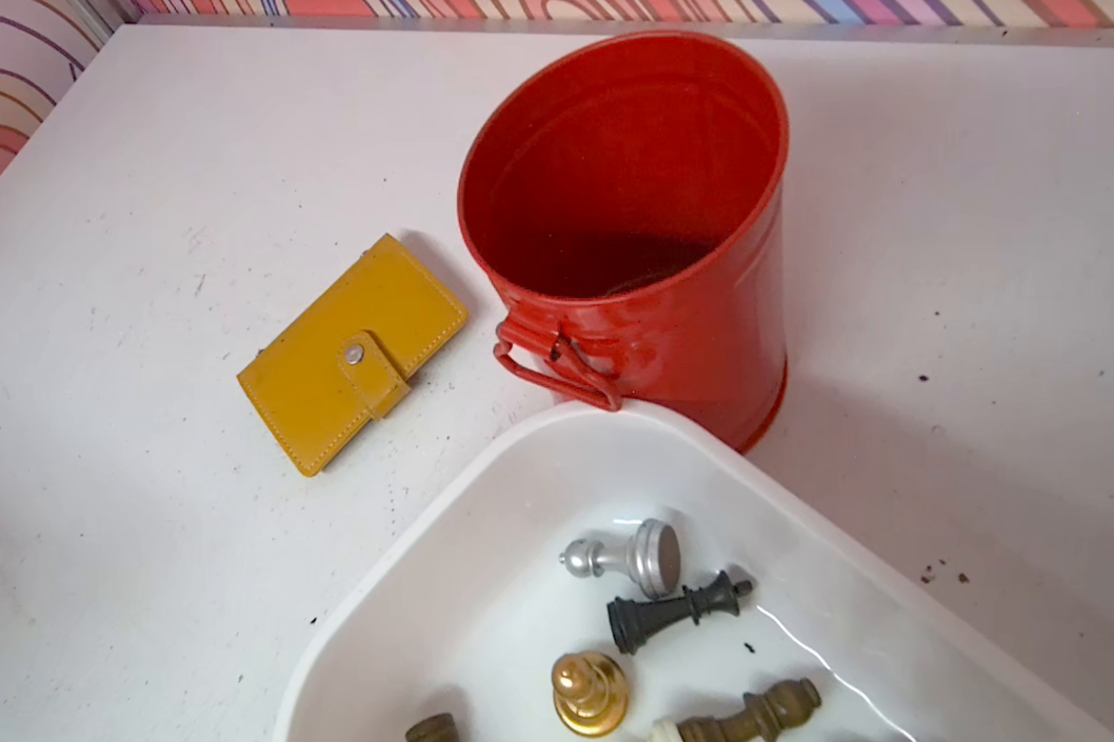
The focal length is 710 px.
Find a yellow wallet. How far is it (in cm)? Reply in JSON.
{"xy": [329, 378], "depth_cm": 34.5}
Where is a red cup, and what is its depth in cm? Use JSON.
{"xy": [623, 167], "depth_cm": 25.4}
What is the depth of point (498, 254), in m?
0.239
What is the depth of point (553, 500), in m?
0.260
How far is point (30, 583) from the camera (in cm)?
37.5
